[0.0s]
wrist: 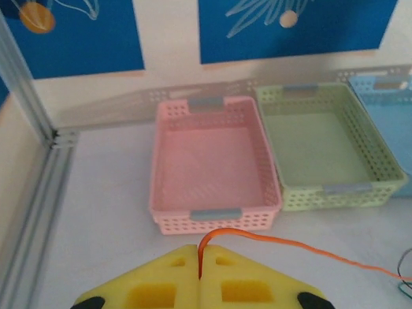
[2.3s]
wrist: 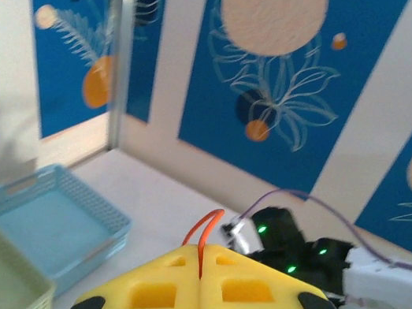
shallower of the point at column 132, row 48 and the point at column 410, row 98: point at column 410, row 98
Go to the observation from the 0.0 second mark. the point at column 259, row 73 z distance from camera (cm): 72.9
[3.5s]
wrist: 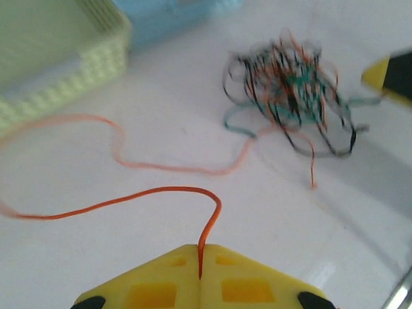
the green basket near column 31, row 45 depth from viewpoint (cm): 36.8
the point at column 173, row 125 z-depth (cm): 37.4
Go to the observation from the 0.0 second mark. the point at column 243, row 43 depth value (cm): 66.8
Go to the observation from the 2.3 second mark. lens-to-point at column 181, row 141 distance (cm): 95.3
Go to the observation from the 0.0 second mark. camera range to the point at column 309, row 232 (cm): 54.4
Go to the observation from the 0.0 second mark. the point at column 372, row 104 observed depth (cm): 75.7
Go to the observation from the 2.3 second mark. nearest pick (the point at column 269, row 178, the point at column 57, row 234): point at column 57, row 234
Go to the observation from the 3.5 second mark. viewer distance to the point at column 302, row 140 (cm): 40.1
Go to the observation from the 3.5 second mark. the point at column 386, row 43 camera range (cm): 48.5
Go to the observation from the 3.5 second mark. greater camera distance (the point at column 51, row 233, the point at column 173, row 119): point at column 173, row 119
